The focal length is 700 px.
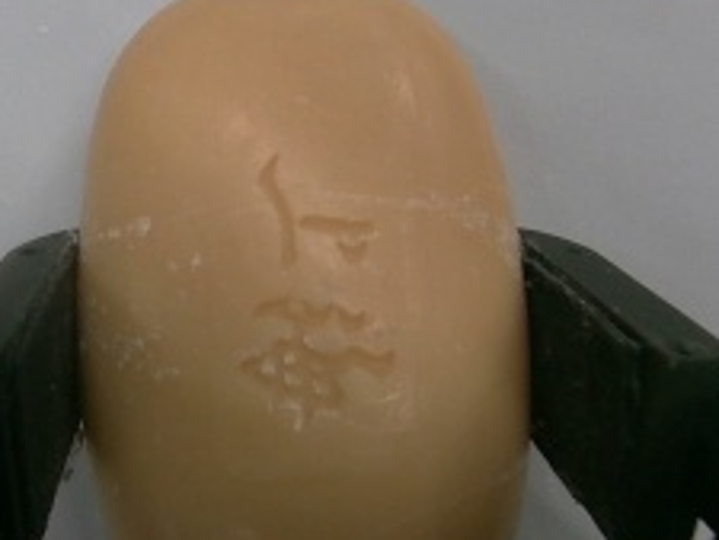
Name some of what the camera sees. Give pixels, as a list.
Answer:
- tan soap bar (308, 292)

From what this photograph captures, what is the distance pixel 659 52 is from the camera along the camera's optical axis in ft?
0.387

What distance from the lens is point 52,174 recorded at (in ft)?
0.328

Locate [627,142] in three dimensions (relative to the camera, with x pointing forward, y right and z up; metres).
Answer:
(0.115, 0.041, 0.020)

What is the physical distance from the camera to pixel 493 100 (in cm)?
11.3

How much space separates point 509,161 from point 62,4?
75 millimetres

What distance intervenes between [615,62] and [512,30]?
1.7cm

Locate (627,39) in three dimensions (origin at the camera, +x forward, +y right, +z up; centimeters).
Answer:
(11.7, 4.2, 3.7)

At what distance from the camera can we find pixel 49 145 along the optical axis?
0.101 m

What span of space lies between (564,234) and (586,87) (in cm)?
2.4

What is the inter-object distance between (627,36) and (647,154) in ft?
0.064

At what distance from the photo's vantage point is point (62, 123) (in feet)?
0.332

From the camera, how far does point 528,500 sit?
0.102 m

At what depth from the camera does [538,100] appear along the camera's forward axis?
11.4 centimetres

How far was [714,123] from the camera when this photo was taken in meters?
0.118
